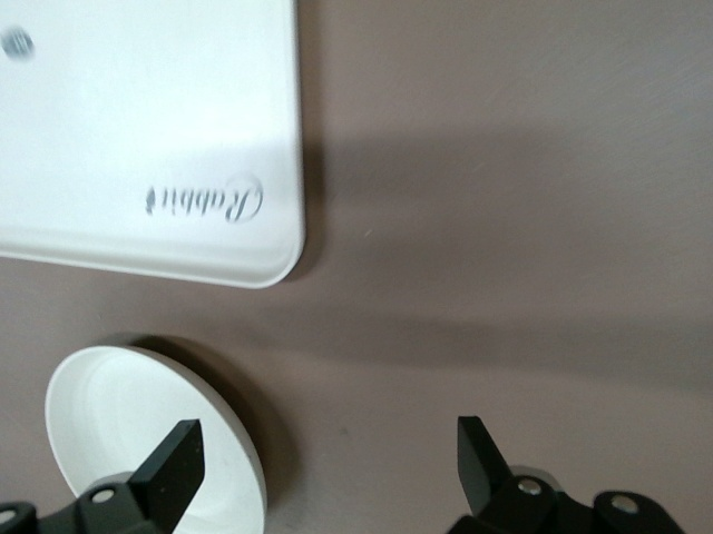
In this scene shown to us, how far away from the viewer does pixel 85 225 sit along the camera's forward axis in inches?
11.72

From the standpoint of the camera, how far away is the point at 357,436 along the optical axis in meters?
0.272

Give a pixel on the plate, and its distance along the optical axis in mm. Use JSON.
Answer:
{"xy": [145, 434], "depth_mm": 343}

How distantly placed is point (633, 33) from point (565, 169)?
0.056 m

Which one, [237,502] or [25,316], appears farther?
[25,316]

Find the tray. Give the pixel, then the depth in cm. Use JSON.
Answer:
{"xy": [145, 122], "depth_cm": 25.7}

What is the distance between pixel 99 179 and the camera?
0.924 ft

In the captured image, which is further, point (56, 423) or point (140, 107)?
point (56, 423)

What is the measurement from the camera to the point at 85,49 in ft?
0.846

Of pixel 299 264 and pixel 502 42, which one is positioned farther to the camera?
pixel 299 264

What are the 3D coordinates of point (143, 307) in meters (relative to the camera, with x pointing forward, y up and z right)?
(0.308, -0.028, -0.155)

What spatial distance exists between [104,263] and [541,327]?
0.281m

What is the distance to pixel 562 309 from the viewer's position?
20.7 centimetres

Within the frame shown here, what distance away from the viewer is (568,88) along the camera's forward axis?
0.593ft

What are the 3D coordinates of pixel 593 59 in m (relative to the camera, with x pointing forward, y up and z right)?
(0.175, 0.086, 0.096)

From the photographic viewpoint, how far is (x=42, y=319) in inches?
13.93

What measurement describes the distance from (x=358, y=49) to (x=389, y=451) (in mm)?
228

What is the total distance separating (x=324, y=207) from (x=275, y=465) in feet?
0.629

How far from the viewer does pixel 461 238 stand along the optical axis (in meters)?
0.214
